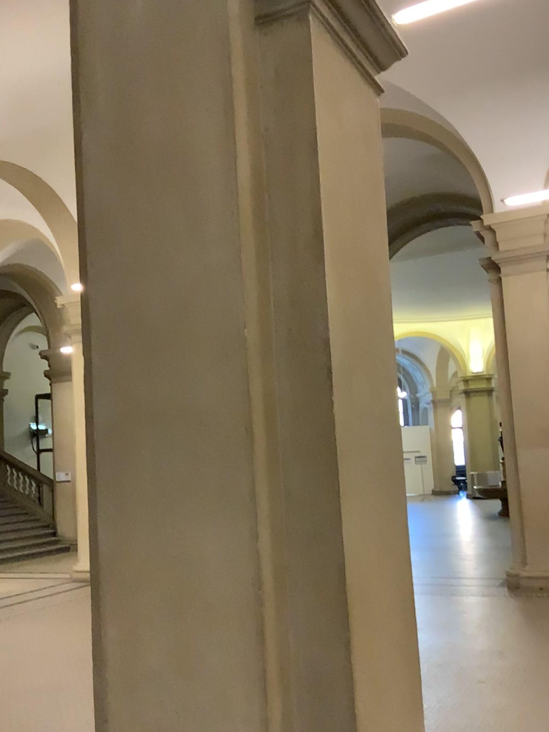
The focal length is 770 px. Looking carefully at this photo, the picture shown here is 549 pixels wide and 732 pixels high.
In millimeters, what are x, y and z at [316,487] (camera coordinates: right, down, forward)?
(117, 348, 2176)

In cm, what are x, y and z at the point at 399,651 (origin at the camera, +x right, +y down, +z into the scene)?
(40, 92, 245)

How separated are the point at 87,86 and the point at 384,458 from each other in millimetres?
1522

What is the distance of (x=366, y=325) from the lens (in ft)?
8.30

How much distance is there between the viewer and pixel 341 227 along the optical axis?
2335mm

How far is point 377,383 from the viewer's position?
2.57 meters

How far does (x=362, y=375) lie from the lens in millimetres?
2491

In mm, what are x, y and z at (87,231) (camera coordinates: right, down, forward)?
(-574, -414, 2371)

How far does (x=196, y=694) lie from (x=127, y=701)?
0.24 m

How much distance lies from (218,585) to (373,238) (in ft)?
4.05

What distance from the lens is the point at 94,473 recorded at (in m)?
2.32

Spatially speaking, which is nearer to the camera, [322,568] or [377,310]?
[322,568]

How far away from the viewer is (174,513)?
217 cm

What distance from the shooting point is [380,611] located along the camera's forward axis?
93.4 inches

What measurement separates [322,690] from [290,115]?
1.68 m

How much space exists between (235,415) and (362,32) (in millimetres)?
1343

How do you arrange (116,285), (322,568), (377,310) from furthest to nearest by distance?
(377,310)
(116,285)
(322,568)

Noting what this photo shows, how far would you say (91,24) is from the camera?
8.05ft

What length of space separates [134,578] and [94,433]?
451mm

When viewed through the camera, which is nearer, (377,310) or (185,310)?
(185,310)

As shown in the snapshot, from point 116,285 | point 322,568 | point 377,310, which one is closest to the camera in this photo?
point 322,568

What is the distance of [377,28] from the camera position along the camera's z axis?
2576 millimetres
